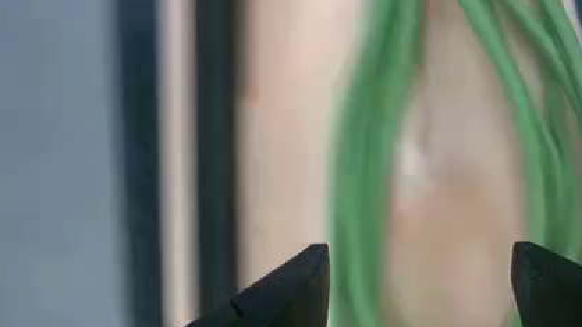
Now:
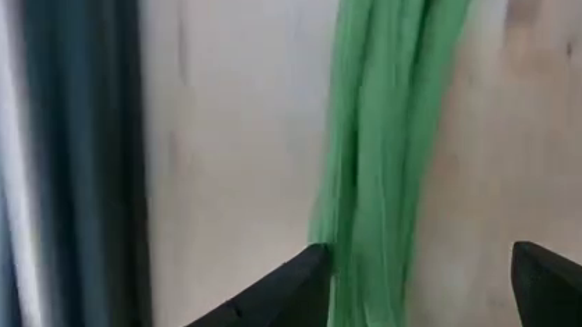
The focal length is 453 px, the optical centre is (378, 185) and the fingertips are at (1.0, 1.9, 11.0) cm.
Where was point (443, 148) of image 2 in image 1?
[393, 212]
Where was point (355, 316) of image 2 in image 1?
[350, 301]
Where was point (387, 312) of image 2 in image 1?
[371, 302]
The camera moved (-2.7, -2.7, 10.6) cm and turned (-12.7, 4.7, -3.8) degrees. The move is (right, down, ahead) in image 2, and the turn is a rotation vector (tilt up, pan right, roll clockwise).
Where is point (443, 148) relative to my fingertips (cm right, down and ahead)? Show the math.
Same point in image 1: (393, 212)
Lens distortion: small
Corrected for the turn = (393, 212) rotated by (12.7, -4.7, 3.8) degrees = (357, 111)
Parallax in x = 357 − 443 = -86 px
Pixels from centre = 357 − 378 = -21 px
Depth = (focal length × move right − pixels from centre × move ahead) / parallax = (453 × (-2.7) − (-21) × 10.6) / (-86) = (-1223.1 − (-222.6)) / (-86) = -1000.5 / (-86) = 11.6 cm
Right of the camera = (x − centre x) × depth / focal length = (443 − 378) × 11.6 / 453 = 1.7 cm
Down from the camera = (y − centre y) × depth / focal length = (148 − 185) × 11.6 / 453 = -0.9 cm
From the fingertips = (right, down, depth) − fingertips = (1.7, -0.9, 11.6) − (1.0, 1.9, 11.0) = (0.7, -2.8, 0.6) cm
Between the fingers? no
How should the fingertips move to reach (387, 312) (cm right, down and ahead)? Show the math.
Same point in image 1: (371, 302)
Lens distortion: small
Corrected for the turn = (371, 302) rotated by (12.7, -4.7, 3.8) degrees = (330, 198)
Parallax in y = 198 − 312 = -114 px
Pixels from centre = 198 − 185 = 13 px
Depth = (focal length × move down − pixels from centre × move ahead) / parallax = (453 × (-2.7) − 13 × 10.6) / (-114) = (-1223.1 − 137.8) / (-114) = -1360.9 / (-114) = 11.9 cm
Right of the camera = (x − centre x) × depth / focal length = (387 − 378) × 11.9 / 453 = 0.2 cm
Down from the camera = (y − centre y) × depth / focal length = (312 − 185) × 11.9 / 453 = 3.3 cm
From the fingertips = (right, down, depth) − fingertips = (0.2, 3.3, 11.9) − (1.0, 1.9, 11.0) = (-0.8, 1.4, 0.9) cm
Between the fingers? maybe
